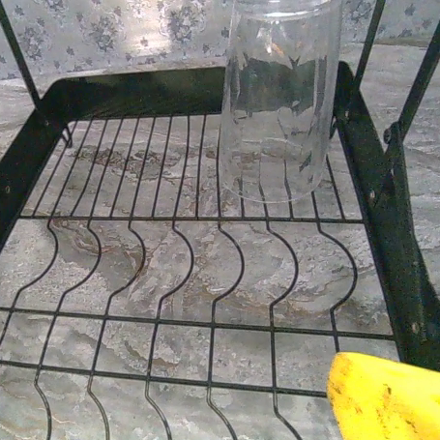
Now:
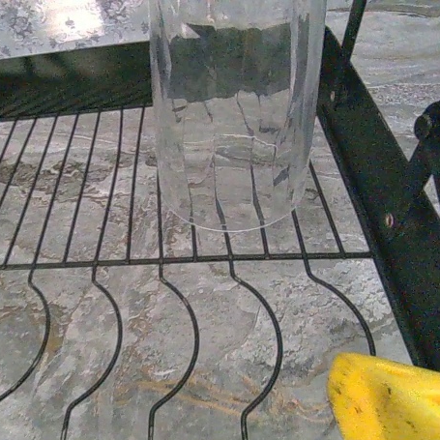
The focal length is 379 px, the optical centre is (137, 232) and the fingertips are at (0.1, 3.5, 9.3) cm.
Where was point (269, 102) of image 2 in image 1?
[300, 115]
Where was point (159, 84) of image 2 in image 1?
[229, 101]
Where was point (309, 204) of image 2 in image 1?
[326, 191]
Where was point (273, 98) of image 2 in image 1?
[302, 113]
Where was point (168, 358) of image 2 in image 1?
[220, 281]
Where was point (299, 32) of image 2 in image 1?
[319, 68]
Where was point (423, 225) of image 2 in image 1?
[389, 197]
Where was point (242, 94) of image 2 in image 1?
[282, 109]
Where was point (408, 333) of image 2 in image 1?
[383, 276]
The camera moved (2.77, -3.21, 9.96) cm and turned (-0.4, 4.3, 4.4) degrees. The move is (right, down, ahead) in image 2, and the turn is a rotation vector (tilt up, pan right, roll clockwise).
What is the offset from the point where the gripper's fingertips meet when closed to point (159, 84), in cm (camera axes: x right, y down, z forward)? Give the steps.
Match in image 1: (229, 101)
Lens distortion: small
With the camera's turn undone = (229, 101) rotated by (0.4, -4.3, -4.4) degrees = (189, 94)
Disparity in x = 189 − 159 = 30 px
Pixels from centre = 189 − 137 = 52 px
Depth = (focal length × move right − pixels from centre × move ahead) ÷ disparity = (379 × 2.77 − 52 × 9.96) ÷ 30 = (1049.83 − 517.92) ÷ 30 = 531.91 ÷ 30 = 17.7 cm
Right of the camera = (x − centre x) × depth ÷ focal length = (159 − 137) × 17.7 ÷ 379 = 1.0 cm
Down from the camera = (y − centre y) × depth ÷ focal length = (84 − 232) × 17.7 ÷ 379 = -6.9 cm
From the fingertips = (right, down, depth) − fingertips = (1.0, -6.9, 17.7) − (0.1, 3.5, 9.3) = (0.9, -10.4, 8.4) cm
Between the fingers? no
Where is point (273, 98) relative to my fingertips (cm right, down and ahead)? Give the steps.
Match in image 1: (302, 113)
Lens distortion: small, but the parallax is too slight for a reliable depth
Estimated depth ≈ 15.7 cm
Right of the camera = (x − centre x) × depth ÷ focal length = (273 − 137) × 15.7 ÷ 379 = 5.6 cm
Down from the camera = (y − centre y) × depth ÷ focal length = (98 − 232) × 15.7 ÷ 379 = -5.6 cm
From the fingertips = (right, down, depth) − fingertips = (5.6, -5.6, 15.7) − (0.1, 3.5, 9.3) = (5.5, -9.1, 6.4) cm
Between the fingers? no
